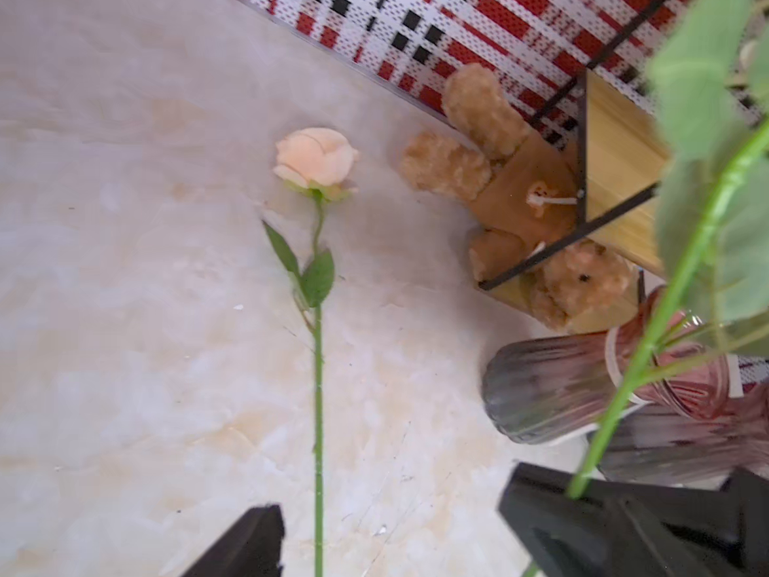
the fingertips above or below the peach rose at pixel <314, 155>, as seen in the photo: below
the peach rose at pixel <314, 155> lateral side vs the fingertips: left
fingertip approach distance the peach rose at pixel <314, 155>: 14.6 inches
